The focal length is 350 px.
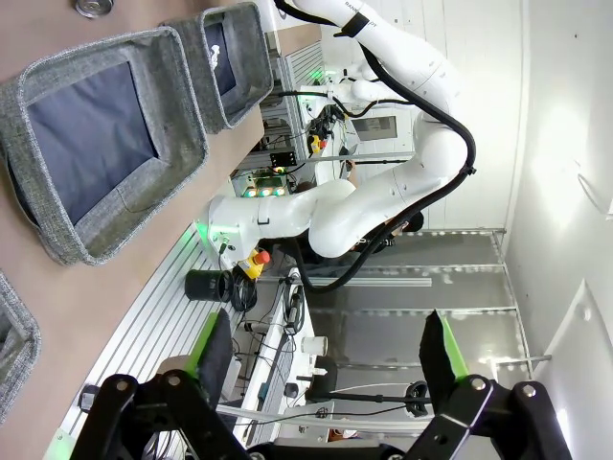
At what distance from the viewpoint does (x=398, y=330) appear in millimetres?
3153

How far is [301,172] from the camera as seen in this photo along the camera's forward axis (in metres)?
2.09

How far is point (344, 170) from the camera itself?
2553 millimetres

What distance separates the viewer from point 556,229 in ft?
7.75

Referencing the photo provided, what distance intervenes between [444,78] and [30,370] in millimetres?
684

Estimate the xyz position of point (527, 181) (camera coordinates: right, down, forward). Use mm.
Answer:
(2136, -515, 2933)

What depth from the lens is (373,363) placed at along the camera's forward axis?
2.96 m

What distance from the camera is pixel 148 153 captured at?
1.612 feet

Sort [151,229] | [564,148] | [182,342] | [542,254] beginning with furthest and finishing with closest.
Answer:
[542,254], [564,148], [182,342], [151,229]

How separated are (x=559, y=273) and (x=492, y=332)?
954 millimetres

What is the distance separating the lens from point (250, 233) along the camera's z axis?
918 mm

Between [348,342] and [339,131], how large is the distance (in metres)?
1.90

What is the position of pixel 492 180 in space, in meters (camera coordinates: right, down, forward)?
(1.933, -0.564, 3.304)

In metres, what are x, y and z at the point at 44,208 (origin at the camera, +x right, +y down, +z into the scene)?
(-0.261, -0.025, 0.272)

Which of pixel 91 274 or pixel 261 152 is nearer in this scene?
pixel 91 274

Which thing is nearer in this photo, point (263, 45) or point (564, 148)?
point (263, 45)

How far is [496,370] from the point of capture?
2.71 m

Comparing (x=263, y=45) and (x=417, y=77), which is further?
(x=263, y=45)

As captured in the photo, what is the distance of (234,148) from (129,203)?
0.38m

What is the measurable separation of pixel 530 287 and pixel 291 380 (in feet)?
9.08

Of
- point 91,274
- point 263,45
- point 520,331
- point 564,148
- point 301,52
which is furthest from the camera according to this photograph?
point 520,331

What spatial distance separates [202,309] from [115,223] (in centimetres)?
54.3

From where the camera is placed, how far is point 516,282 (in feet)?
10.65
